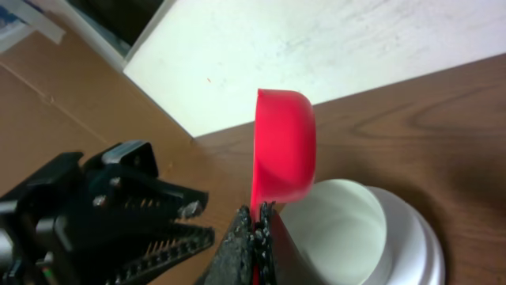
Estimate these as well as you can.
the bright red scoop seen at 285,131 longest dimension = 5 cm
